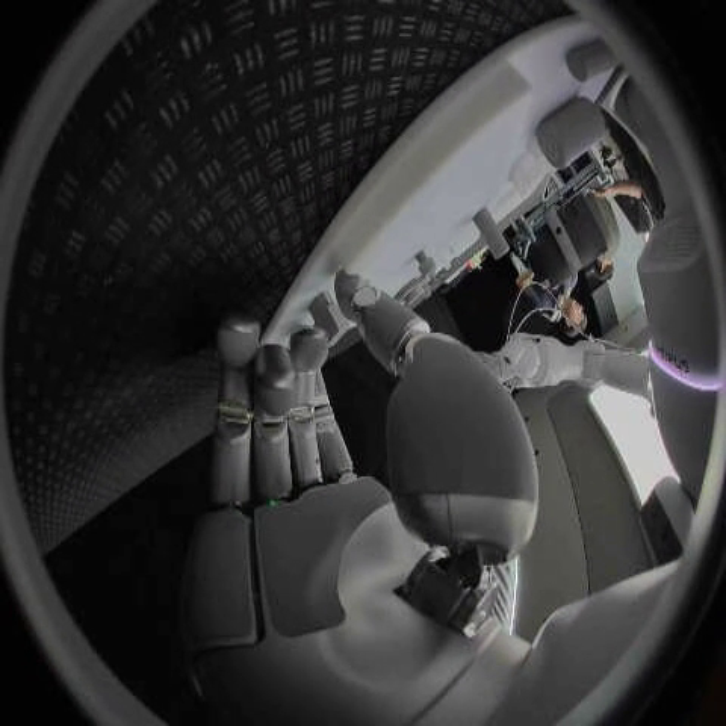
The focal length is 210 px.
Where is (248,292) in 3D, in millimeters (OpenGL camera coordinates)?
(-50, 26, -85)

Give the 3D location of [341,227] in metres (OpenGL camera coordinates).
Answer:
(-0.007, 0.047, -0.082)

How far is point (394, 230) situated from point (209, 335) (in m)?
0.097

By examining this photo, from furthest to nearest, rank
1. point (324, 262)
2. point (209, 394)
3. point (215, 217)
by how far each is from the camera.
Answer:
point (209, 394), point (324, 262), point (215, 217)

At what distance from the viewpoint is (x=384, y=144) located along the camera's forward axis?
2.41 inches

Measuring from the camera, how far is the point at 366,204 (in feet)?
0.245

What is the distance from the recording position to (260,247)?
0.226ft

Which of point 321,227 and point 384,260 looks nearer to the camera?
point 321,227

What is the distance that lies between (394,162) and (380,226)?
2.2 cm

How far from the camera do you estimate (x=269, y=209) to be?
58mm

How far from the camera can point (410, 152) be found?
0.060m

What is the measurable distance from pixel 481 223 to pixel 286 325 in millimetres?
166

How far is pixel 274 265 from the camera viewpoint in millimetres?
83

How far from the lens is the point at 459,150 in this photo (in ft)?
0.180

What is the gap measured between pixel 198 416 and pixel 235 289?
13.4cm

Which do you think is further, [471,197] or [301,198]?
[471,197]

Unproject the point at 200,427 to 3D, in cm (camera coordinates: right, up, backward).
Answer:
(-16.3, -5.4, -17.0)

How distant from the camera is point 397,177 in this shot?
0.066 meters

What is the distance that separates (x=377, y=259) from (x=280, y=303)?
5.9 centimetres

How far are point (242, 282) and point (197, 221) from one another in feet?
0.117

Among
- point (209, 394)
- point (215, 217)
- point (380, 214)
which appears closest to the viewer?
point (215, 217)

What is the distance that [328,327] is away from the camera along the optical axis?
0.397 ft
